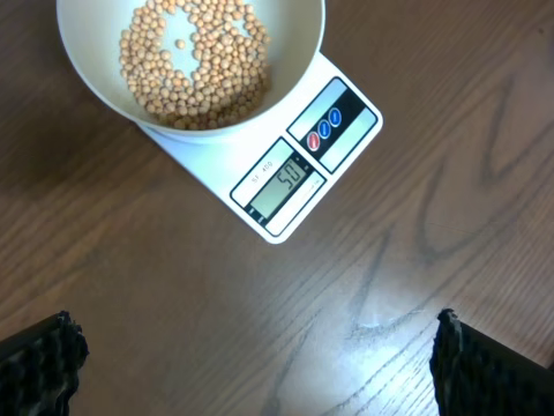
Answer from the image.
Which way should I jog the tool to line it up with the scale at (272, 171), left or right?
right
By how much, and which way, is the white bowl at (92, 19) off to the side of the gripper? No need to be exact.
left: 11 cm
To center the gripper's aim on the white bowl, which vertical direction in the camera picture?
up
Robot, how far forward along the tool axis is the scale from your fingertips? No need to be exact.
approximately 23 cm
